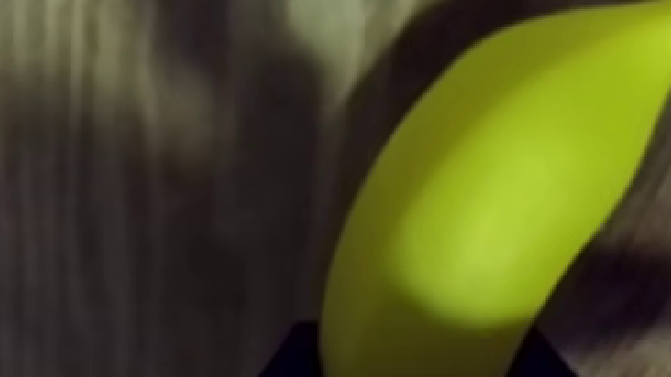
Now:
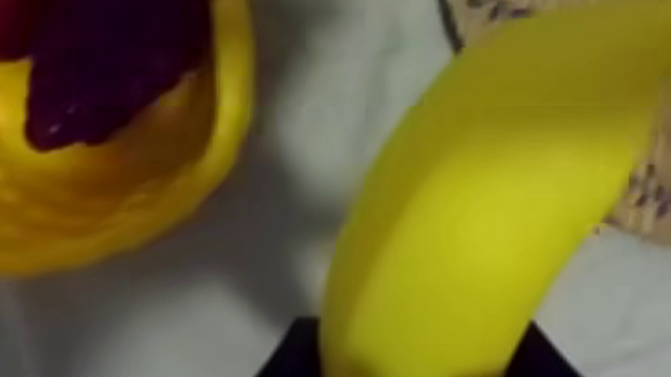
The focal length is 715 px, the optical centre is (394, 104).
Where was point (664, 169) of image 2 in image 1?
out of view
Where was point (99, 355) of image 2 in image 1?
out of view
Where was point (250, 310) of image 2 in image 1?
out of view
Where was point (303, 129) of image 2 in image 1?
out of view
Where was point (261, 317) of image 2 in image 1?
out of view
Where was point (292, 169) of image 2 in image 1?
out of view
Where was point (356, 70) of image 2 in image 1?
out of view
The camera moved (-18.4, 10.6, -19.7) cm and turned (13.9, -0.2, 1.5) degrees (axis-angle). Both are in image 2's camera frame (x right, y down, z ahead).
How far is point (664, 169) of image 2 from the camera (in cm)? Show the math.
Same point in image 1: out of view, so can't triangulate
Estimated depth ≈ 32.8 cm
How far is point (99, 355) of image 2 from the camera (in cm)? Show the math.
Same point in image 1: out of view, so can't triangulate
Estimated depth ≈ 34.8 cm
